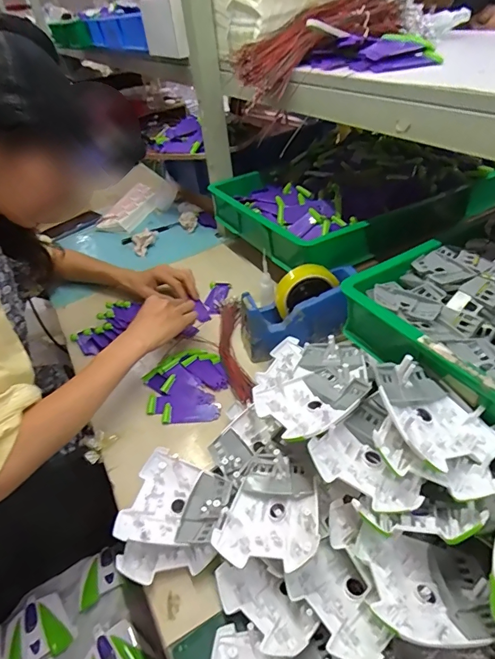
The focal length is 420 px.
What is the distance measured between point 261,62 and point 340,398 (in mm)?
502

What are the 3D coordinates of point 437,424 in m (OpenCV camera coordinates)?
(0.178, 0.089, 0.397)

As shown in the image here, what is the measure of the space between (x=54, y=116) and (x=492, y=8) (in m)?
1.295

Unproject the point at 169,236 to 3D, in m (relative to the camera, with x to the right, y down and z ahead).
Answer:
(-0.194, -0.232, 1.036)

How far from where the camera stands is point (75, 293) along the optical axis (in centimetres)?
87.7

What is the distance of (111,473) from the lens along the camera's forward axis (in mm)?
541

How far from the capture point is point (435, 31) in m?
0.651

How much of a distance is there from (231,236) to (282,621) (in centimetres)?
76.6

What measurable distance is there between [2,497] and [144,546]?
0.584 feet

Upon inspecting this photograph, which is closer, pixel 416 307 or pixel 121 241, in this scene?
pixel 416 307

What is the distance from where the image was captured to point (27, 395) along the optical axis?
1.643 ft

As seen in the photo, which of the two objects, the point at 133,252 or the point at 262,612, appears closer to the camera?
the point at 262,612

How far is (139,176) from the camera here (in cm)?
135.3

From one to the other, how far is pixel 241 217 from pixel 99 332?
0.352 meters

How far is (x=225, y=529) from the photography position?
0.416 meters

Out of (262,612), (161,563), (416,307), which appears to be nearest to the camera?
(262,612)

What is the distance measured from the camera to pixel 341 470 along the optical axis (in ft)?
1.283

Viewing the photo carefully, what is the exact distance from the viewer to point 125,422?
1.957ft

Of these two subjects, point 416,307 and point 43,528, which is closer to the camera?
point 416,307

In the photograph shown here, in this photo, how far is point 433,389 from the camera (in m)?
0.422

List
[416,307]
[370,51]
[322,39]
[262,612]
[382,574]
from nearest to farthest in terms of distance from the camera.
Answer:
[382,574], [262,612], [416,307], [370,51], [322,39]

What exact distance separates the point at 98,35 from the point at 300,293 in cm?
119.9

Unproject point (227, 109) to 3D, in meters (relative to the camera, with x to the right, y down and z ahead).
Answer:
(-0.053, -0.586, 1.094)
